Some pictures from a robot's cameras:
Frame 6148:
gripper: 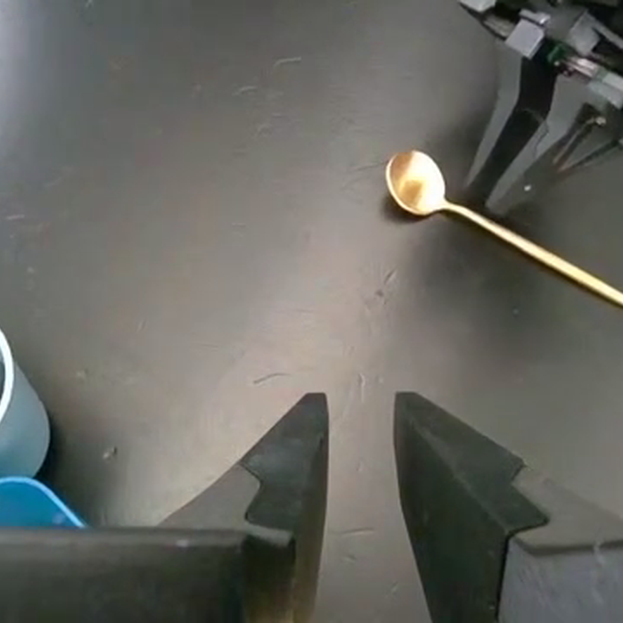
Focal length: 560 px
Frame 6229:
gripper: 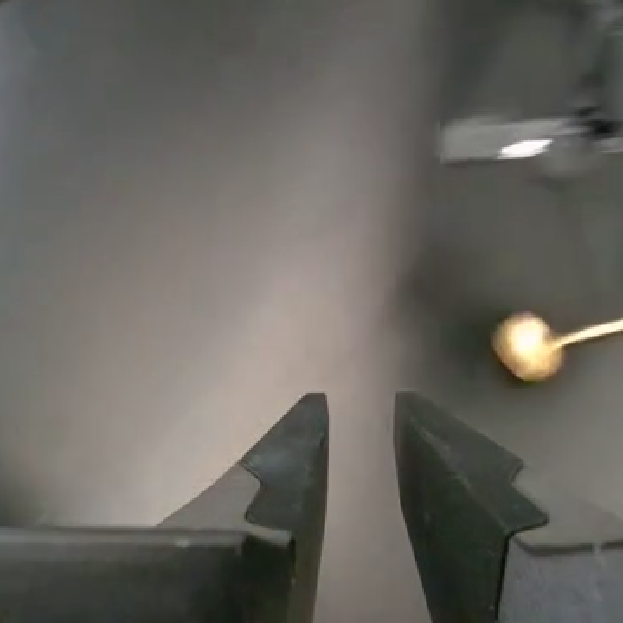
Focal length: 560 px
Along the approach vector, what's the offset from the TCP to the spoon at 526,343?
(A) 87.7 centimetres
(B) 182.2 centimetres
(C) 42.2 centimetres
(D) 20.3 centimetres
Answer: (D) 20.3 centimetres
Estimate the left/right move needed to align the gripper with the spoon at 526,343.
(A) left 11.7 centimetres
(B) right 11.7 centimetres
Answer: (B) right 11.7 centimetres
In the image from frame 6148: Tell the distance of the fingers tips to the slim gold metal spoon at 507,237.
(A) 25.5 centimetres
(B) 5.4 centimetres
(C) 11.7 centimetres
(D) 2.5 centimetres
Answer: (A) 25.5 centimetres
